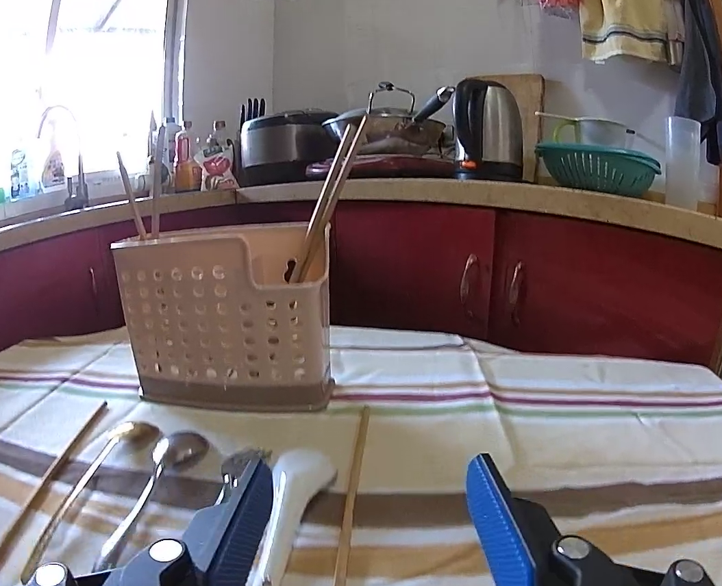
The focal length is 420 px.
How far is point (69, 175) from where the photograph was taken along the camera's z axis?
3.848 feet

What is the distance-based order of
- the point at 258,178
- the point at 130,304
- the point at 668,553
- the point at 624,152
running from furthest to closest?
the point at 258,178 > the point at 624,152 > the point at 130,304 > the point at 668,553

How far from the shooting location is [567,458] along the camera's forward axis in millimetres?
254

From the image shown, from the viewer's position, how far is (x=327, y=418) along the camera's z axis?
12.49 inches

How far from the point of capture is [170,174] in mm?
1319

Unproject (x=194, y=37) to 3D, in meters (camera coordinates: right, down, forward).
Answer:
(-0.672, -1.089, 1.402)

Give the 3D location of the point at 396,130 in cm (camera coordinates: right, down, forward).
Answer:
(8.3, -40.0, 97.0)

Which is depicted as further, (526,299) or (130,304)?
(526,299)

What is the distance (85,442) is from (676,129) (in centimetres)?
106.8

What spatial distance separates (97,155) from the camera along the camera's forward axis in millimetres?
1285

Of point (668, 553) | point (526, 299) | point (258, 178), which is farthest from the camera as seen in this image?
point (258, 178)

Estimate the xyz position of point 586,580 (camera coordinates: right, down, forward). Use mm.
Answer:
(42, 51, 55)

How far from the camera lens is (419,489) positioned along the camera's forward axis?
23.4cm

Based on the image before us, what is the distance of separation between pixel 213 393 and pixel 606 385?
37.3 cm

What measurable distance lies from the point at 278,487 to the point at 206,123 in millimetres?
1437

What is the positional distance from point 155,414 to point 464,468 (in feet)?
0.843

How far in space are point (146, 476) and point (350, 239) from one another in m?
0.650

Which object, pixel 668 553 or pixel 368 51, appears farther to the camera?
pixel 368 51

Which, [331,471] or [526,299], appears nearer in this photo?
[331,471]

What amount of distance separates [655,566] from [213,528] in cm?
22.6

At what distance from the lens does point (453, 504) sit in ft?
0.715

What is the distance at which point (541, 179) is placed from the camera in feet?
3.317

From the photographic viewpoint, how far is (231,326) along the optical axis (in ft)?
1.022
